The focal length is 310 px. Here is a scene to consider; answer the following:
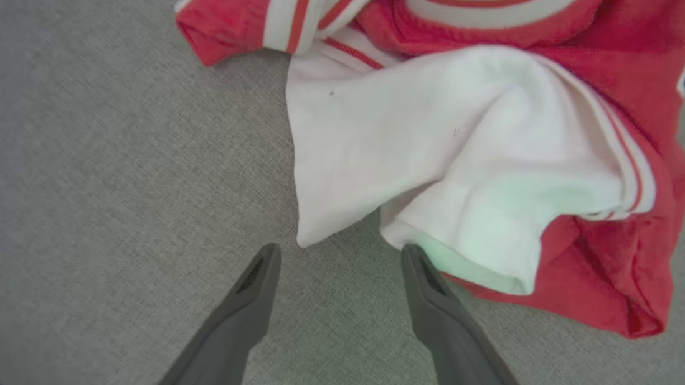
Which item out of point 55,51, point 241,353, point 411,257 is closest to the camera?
point 241,353

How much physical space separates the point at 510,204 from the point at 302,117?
7.9 cm

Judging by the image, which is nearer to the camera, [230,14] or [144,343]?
[230,14]

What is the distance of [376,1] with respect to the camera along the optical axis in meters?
0.113

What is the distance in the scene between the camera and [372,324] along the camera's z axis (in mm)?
135

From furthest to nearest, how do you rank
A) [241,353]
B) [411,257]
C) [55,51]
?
[55,51], [411,257], [241,353]

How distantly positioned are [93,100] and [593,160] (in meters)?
0.188

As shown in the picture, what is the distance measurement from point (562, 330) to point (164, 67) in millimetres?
221

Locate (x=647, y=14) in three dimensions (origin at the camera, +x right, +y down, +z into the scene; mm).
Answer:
(85, -50, 82)

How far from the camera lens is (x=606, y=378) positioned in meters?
0.148

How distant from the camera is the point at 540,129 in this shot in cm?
9.0

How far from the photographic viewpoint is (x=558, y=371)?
0.145 metres

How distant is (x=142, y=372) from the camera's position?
12.8 centimetres

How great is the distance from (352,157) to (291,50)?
0.153 feet

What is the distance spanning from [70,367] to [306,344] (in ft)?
0.349

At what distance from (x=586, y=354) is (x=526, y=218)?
116mm

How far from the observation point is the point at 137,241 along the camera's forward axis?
0.421ft

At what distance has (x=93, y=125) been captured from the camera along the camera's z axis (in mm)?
127

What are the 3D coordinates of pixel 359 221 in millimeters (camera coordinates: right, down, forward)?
(7, 13, 136)

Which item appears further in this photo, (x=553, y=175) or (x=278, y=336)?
(x=278, y=336)

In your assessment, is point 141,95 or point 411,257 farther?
point 141,95

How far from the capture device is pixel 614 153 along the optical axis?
9.0cm

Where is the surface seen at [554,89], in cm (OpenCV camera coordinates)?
(6.2, -3.0, 8.9)
